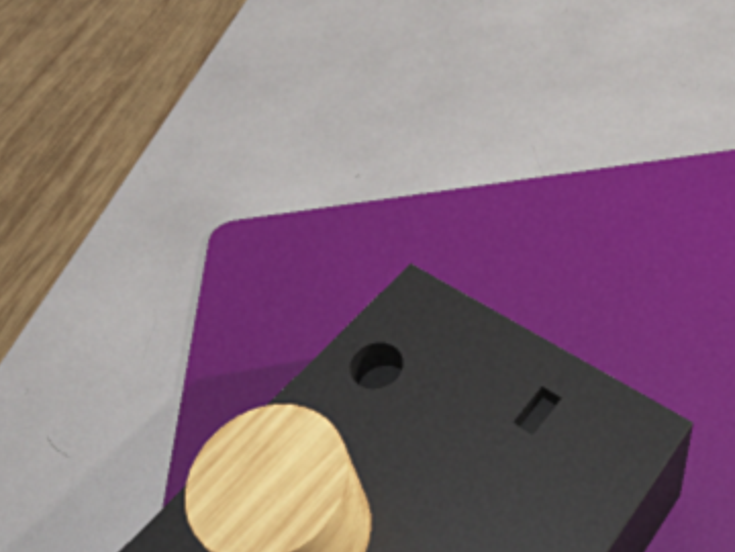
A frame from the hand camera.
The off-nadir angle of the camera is 41 deg.
